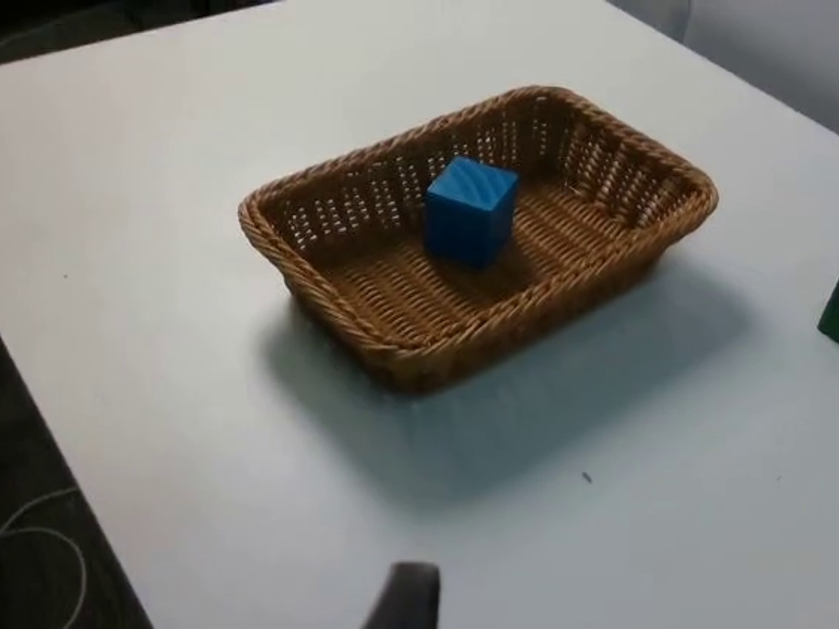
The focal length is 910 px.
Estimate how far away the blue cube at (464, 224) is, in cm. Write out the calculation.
True size ≈ 7.1 cm
Opposite edges: (453, 260), (483, 163)
Apparent size = √((483 − 453)² + (260 − 163)²) = 102 px
Depth = focal length × true size ÷ apparent size = 910 × 7.1 ÷ 102 = 63.3 cm
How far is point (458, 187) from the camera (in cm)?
63.1
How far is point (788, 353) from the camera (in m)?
0.63
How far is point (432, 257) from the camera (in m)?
0.67
